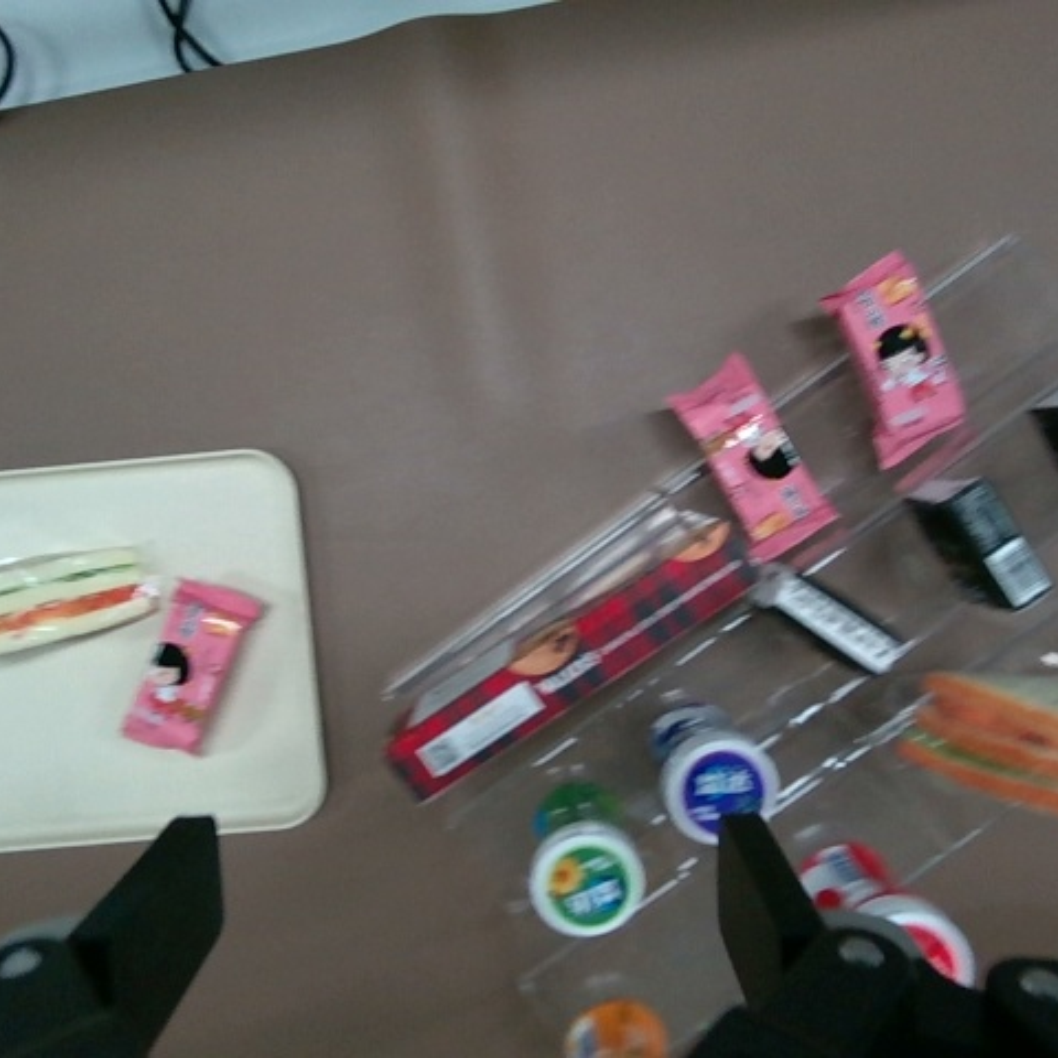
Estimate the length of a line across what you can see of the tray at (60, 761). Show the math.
True size ≈ 26.9 cm
Edge pixels: (42, 468), (74, 844)
Size in pixels = √((74 - 42)² + (844 - 468)²) = 377 px
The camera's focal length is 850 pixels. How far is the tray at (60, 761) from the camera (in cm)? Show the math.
Distance from the camera = focal length · true size / size in pixels = 850 · 26.9 / 377 = 60.6 cm
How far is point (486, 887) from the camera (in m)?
0.604
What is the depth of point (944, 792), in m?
0.603
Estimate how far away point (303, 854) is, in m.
0.603
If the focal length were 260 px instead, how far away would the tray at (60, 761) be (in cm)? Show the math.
Distance from the camera = focal length · true size / size in pixels = 260 · 26.9 / 377 = 18.6 cm
